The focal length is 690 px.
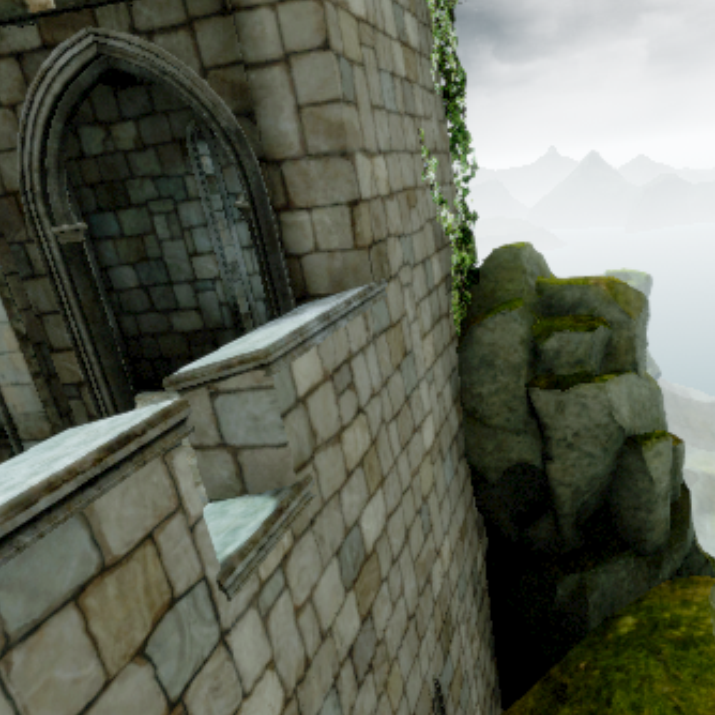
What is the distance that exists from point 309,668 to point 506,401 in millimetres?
5036

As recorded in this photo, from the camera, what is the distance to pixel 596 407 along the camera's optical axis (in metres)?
7.71

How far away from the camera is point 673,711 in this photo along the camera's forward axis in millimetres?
4344

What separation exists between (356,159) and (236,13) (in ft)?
4.18

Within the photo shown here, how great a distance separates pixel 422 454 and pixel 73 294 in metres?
3.60

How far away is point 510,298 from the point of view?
336 inches

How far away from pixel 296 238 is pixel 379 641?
331 centimetres

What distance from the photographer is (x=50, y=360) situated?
7.52 metres

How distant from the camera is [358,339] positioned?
5.45m

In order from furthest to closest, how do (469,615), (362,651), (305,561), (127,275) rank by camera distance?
(127,275) → (469,615) → (362,651) → (305,561)

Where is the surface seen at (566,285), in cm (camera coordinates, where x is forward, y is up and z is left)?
(841, 89, -264)

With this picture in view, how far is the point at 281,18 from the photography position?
18.2ft

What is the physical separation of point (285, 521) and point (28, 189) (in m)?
4.53

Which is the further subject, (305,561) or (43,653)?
(305,561)

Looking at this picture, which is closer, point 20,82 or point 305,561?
point 305,561

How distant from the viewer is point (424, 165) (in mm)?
7943

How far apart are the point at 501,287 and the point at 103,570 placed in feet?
22.2

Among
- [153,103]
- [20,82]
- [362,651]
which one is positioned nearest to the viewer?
[362,651]

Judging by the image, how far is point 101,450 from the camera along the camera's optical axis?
2.74 m

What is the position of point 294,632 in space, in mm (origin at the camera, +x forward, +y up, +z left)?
(3945, -1603, 352)

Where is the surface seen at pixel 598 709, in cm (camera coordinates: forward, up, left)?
(474, -270, -183)

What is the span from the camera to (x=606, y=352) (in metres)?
8.17
